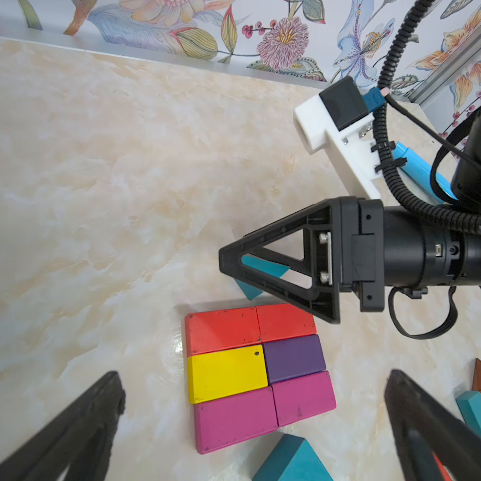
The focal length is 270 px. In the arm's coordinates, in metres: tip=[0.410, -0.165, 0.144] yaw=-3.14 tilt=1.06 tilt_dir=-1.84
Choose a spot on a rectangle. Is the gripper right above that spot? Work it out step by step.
Rectangle: pixel (237, 418)
Going straight down, the gripper lands at: (179, 394)
Gap right in the image ≈ 0.041 m
Gap up in the image ≈ -0.014 m
Image right, in the arm's axes = (cos(yaw), sin(yaw)) = (cos(-3.14), sin(-3.14)) = (-1.000, -0.002)
Image up, in the arm's axes = (-sin(yaw), cos(yaw)) = (0.002, -1.000)
Move = gap right × image right + gap up × image up = 0.041 × (-1.000, -0.002) + (-0.014) × (0.002, -1.000) = (-0.041, 0.014) m
New position = tip + move = (0.410, -0.165) + (-0.041, 0.014) = (0.369, -0.151) m
Distance to move = √((-0.041)² + 0.014²) = 0.043 m
Lined up (within 0.02 m)? 0.043 ≥ 0.02, so no
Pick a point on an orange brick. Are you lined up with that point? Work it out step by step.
Orange brick: pixel (218, 329)
Going straight down, the gripper lands at: (179, 394)
Gap right in the image ≈ 0.022 m
Gap up in the image ≈ 0.042 m
Image right, in the arm's axes = (cos(yaw), sin(yaw)) = (cos(-3.14), sin(-3.14)) = (-1.000, -0.002)
Image up, in the arm's axes = (-sin(yaw), cos(yaw)) = (0.002, -1.000)
Move = gap right × image right + gap up × image up = 0.022 × (-1.000, -0.002) + 0.042 × (0.002, -1.000) = (-0.022, -0.042) m
New position = tip + move = (0.410, -0.165) + (-0.022, -0.042) = (0.388, -0.207) m
Distance to move = √((-0.022)² + (-0.042)²) = 0.047 m
Lined up (within 0.02 m)? 0.047 ≥ 0.02, so no
